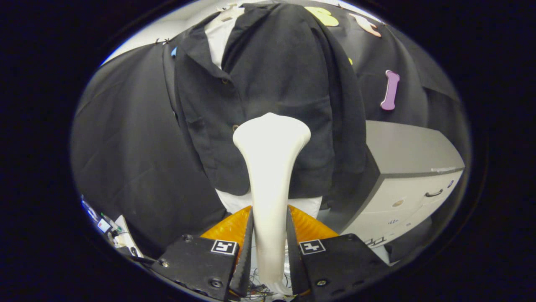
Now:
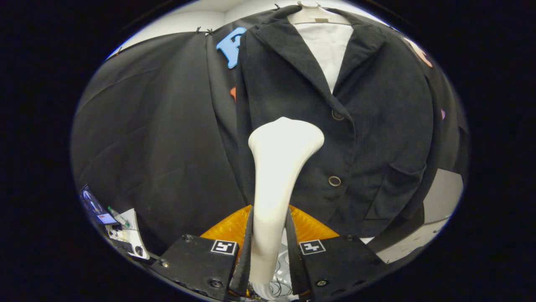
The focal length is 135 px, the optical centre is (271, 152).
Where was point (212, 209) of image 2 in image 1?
[189, 205]
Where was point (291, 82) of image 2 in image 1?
[196, 73]
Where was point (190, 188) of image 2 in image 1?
[164, 186]
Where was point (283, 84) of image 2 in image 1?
[192, 75]
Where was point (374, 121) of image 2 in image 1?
[251, 77]
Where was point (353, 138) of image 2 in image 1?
[238, 96]
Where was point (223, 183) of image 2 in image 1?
[192, 177]
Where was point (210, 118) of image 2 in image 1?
[170, 119]
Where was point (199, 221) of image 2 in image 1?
[180, 218]
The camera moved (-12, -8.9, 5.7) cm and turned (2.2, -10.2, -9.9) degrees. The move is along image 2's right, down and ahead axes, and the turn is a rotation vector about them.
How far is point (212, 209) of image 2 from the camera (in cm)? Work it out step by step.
Match in image 1: (189, 205)
Lens distortion: too large to triangulate
Depth ≈ 86.8 cm
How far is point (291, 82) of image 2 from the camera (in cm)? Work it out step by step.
Match in image 1: (196, 73)
Lens distortion: too large to triangulate
Depth ≈ 18.0 cm
